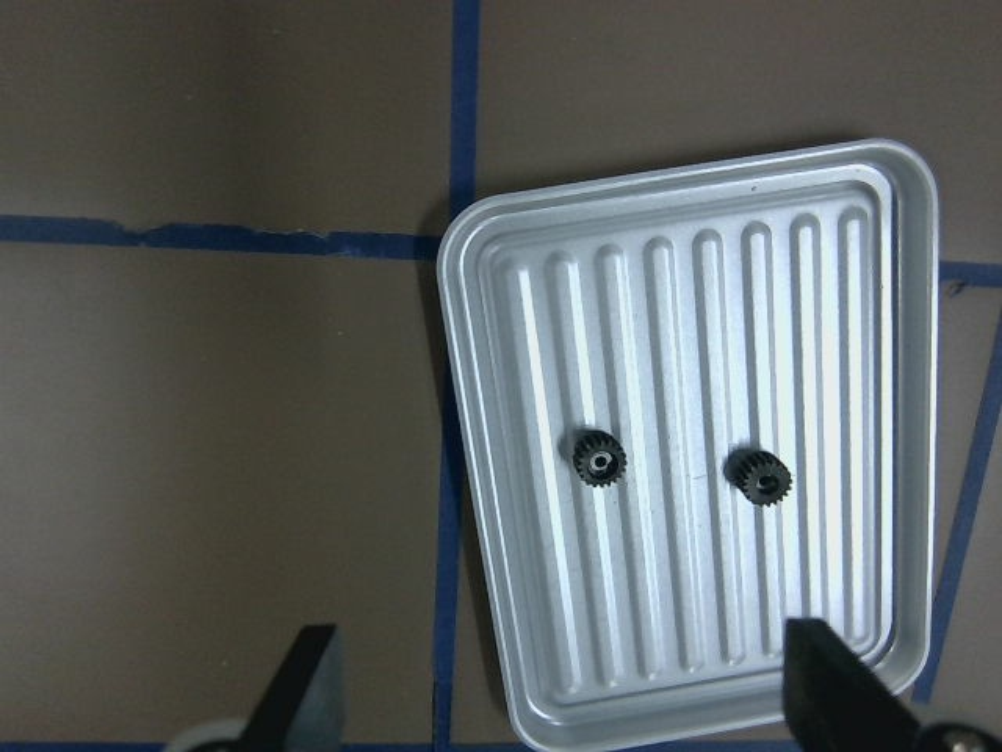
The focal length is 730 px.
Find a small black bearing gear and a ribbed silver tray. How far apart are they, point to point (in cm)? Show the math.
Small black bearing gear: at (600, 458), depth ≈ 31.0 cm
Ribbed silver tray: at (705, 312), depth ≈ 30.0 cm
Gap across the image ≈ 7.4 cm
Depth gap = 31.0 − 30.0 = 1.0 cm
Distance = √(gap across the image² + depth gap²) = √(7.4² + 1.0²) = 7.5 cm
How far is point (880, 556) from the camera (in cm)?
33.6
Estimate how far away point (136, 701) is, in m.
0.33
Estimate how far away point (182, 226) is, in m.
0.28
